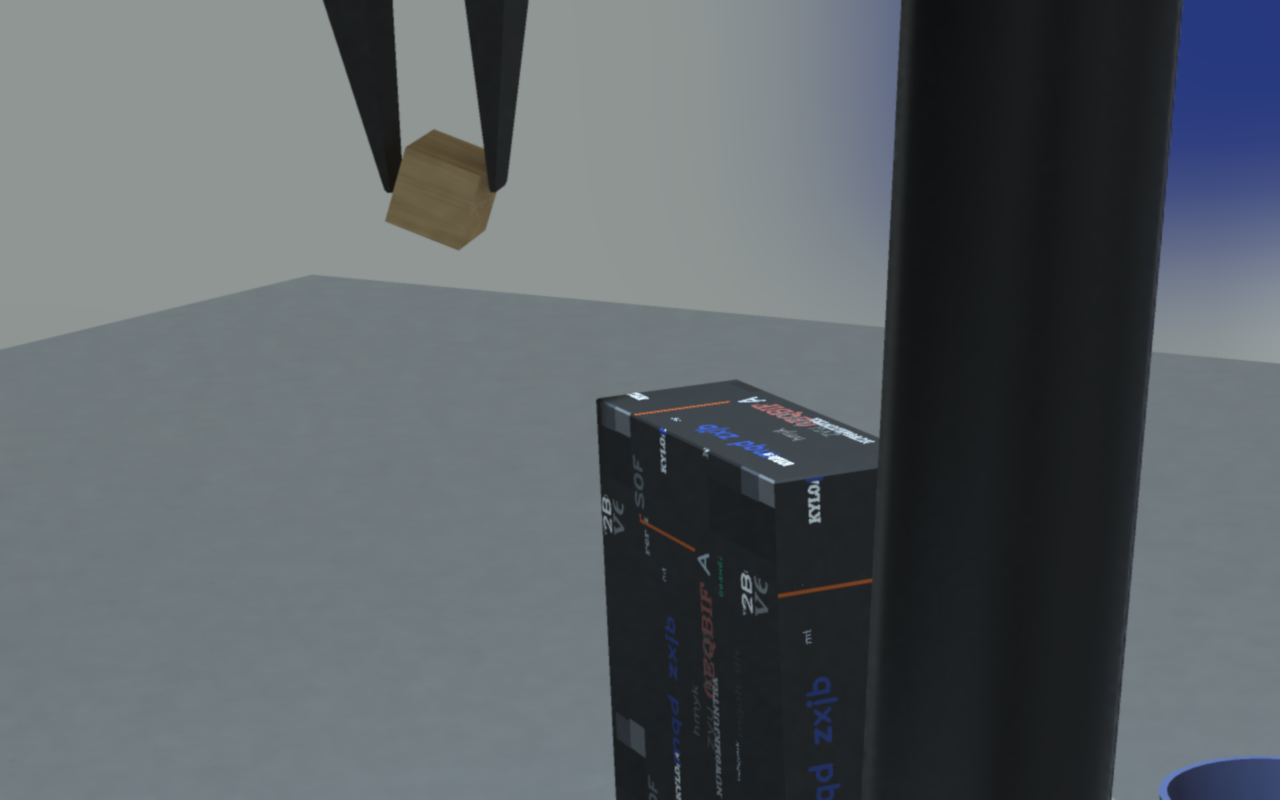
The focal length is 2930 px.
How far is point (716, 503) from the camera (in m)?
1.095
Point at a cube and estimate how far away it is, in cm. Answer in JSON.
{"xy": [442, 190], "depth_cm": 111.7}
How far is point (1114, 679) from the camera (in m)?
0.629
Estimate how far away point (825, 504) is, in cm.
105.5
